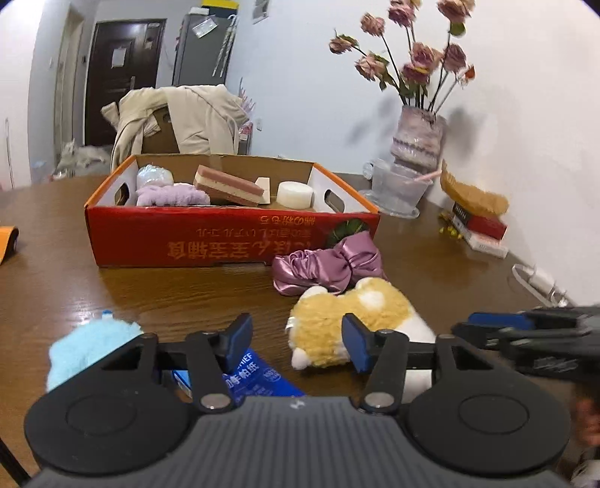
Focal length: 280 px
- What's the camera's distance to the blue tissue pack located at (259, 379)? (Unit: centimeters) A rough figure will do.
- 16 cm
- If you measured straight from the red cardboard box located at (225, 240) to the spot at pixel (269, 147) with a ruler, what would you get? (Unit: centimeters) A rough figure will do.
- 154 cm
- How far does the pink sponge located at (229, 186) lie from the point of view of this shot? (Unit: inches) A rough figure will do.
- 15 in
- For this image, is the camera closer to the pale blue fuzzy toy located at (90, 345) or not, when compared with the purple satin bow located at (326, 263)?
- yep
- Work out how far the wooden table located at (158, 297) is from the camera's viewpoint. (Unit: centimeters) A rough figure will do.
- 23 cm
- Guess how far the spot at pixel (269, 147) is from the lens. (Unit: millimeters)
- 1671 mm
